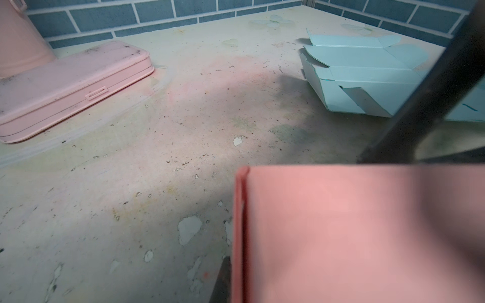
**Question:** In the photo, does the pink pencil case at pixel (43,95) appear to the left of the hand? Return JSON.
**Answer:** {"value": true}

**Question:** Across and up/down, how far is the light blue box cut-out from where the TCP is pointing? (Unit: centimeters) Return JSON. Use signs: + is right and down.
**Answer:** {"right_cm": 21.3, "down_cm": -8.4}

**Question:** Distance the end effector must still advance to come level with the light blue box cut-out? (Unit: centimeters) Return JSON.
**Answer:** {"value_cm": 24.8}

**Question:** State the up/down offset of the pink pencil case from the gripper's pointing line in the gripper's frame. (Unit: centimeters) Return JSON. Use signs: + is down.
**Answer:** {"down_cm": -6.9}

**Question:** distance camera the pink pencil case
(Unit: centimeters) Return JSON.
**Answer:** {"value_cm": 19.1}

